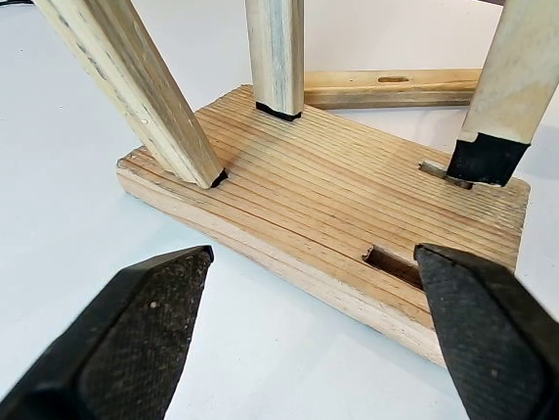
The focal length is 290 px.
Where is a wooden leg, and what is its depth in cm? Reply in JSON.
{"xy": [93, 14], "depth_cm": 11.0}
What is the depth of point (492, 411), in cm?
6.0
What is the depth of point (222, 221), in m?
0.165
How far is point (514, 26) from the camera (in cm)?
13.6
